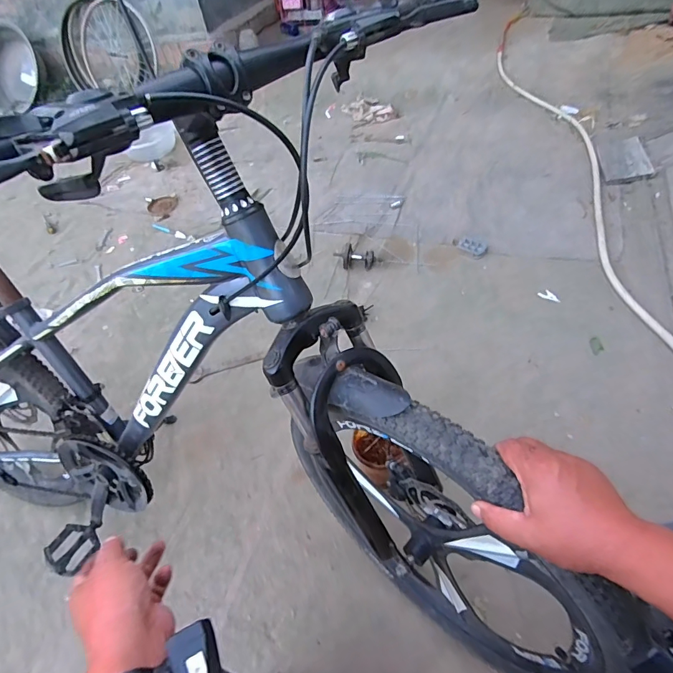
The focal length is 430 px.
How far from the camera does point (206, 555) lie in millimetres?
900

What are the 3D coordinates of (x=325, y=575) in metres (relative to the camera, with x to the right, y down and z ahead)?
(-0.022, 0.476, 0.846)

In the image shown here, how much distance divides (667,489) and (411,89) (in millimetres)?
2273

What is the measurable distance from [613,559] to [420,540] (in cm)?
34.5

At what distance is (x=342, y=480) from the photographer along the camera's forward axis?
0.535 m

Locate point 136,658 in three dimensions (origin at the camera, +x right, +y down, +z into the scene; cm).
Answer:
(-15.9, 25.6, 33.8)

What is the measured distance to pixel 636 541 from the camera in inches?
12.61

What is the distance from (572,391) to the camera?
1045mm

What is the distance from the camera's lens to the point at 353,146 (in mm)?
2066

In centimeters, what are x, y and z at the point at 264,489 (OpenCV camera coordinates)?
(-16.8, 35.7, 99.2)

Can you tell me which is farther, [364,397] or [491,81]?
[491,81]

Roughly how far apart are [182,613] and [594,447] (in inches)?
36.69

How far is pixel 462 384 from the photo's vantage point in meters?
1.112

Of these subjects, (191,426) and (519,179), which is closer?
(191,426)

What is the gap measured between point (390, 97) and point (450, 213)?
3.873ft

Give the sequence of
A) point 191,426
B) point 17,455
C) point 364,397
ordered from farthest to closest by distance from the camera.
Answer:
point 191,426 > point 17,455 > point 364,397

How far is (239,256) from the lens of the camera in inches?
18.09

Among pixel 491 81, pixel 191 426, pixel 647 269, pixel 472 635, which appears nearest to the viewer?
pixel 472 635

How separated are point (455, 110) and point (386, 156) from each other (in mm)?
505

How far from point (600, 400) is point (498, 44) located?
2214 mm

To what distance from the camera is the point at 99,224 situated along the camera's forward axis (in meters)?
1.816

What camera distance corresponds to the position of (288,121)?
2248 millimetres

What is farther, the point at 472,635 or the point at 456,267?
the point at 456,267
